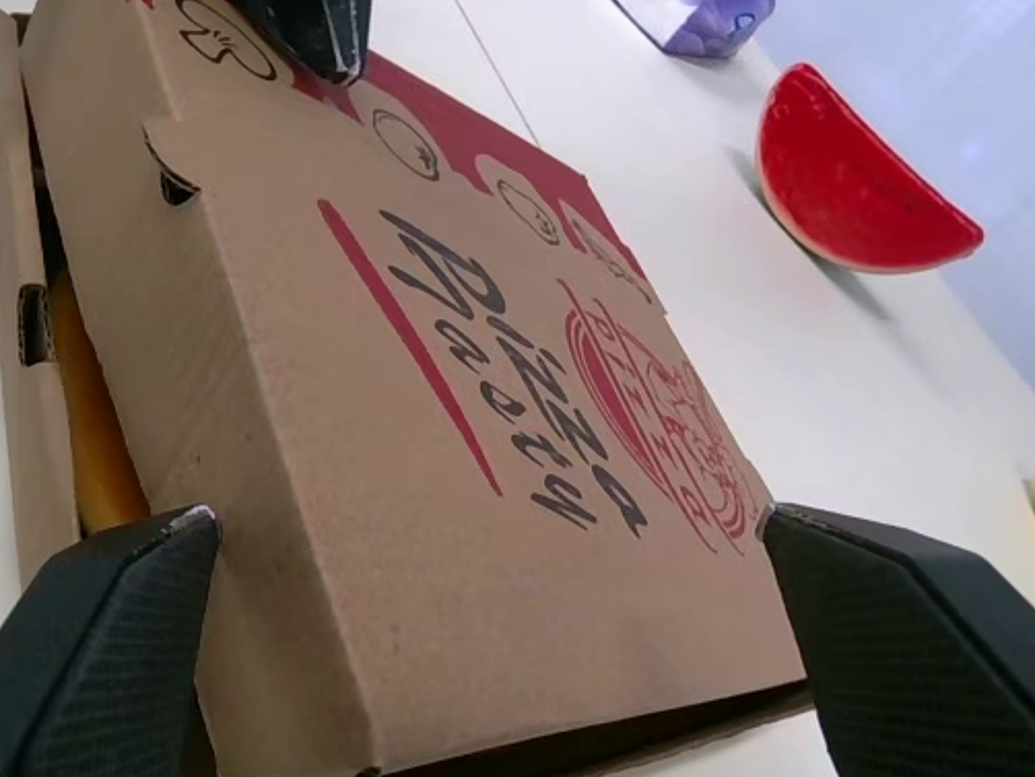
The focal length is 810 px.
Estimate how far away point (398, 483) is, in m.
0.104
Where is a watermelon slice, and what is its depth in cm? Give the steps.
Location: (836, 184)
Edges: (764, 113), (924, 268)
Size in the image = √((924 − 764)² + (268 − 113)²) = 223 px
Real size ≈ 12.3 cm
Distance from the camera = focal length × real size ÷ size in the image = 810 × 12.3 ÷ 223 = 44.7 cm
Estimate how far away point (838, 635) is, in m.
0.086
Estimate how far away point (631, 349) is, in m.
0.220
